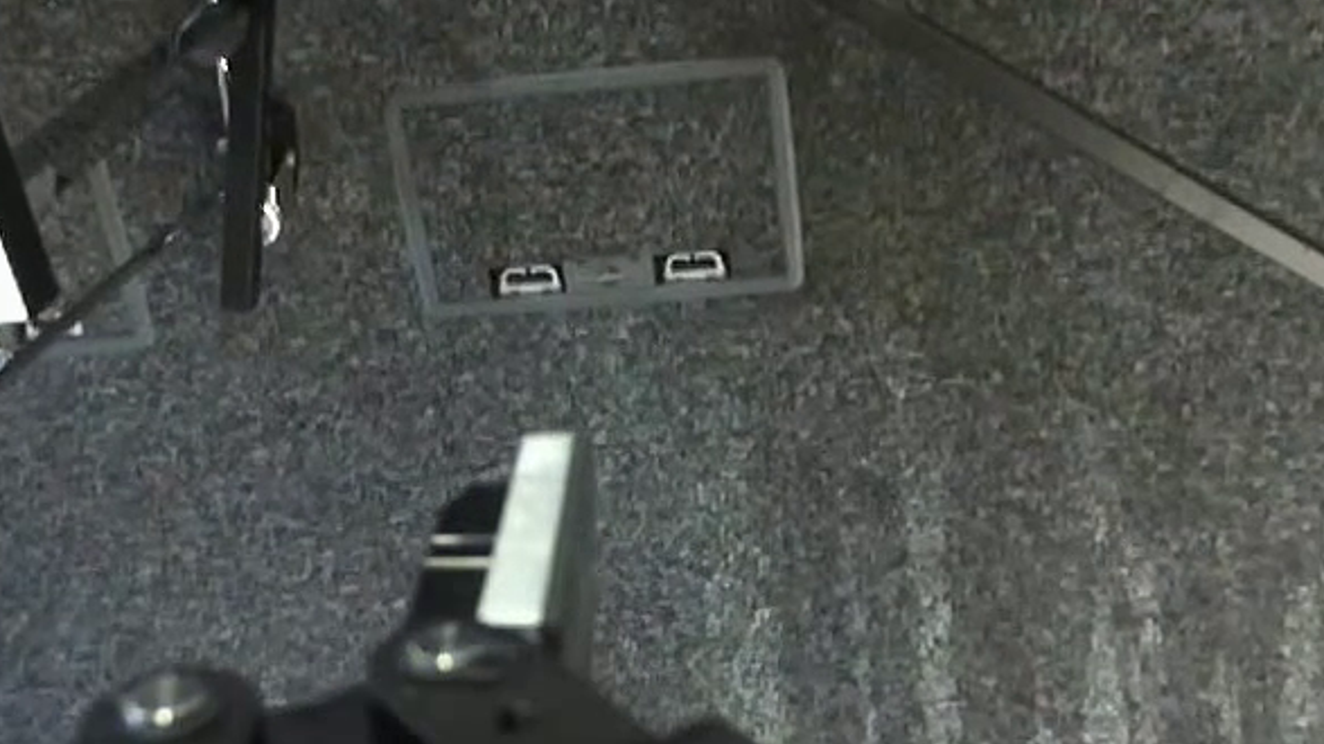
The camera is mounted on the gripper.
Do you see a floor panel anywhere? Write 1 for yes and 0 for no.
1
